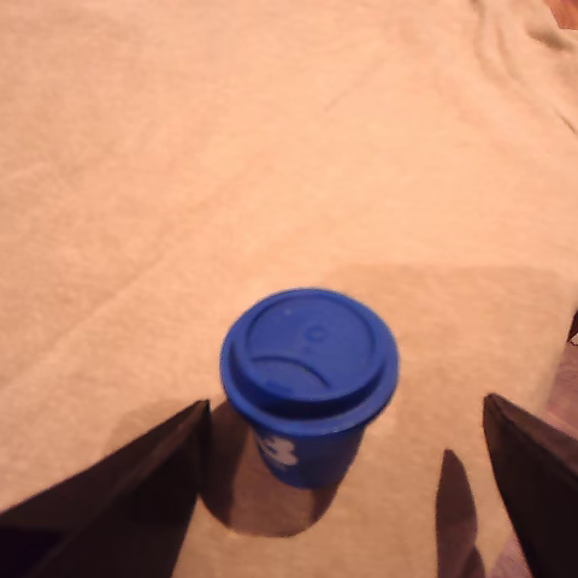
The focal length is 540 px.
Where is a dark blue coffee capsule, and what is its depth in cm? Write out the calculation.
Location: (310, 379)
Endpoints: (226, 334), (370, 422)
Size in pixels = √((370 - 226)² + (422 - 334)²) = 169 px
Actual size ≈ 3.3 cm
Distance = focal length · actual size / size in pixels = 540 · 3.3 / 169 = 10.5 cm
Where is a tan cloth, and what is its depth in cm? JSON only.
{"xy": [236, 158], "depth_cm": 19.1}
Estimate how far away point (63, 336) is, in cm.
14.1
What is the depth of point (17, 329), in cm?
14.0
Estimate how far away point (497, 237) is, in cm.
19.1
